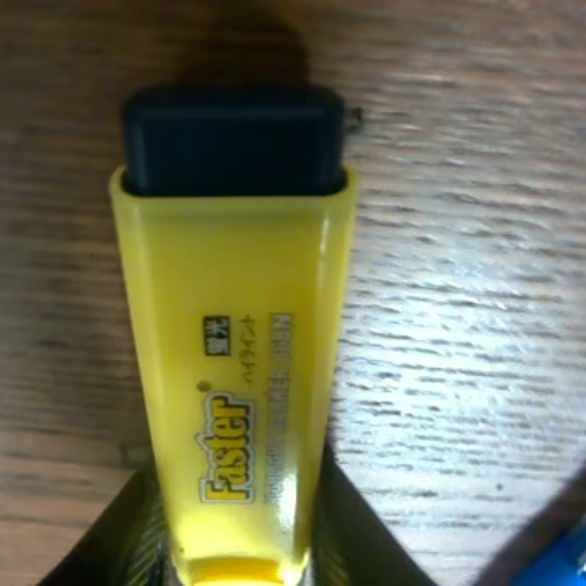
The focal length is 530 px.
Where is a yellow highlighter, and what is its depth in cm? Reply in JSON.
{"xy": [233, 186], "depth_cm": 5.5}
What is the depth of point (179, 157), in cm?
5.4
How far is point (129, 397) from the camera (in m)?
0.09
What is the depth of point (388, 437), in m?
0.09
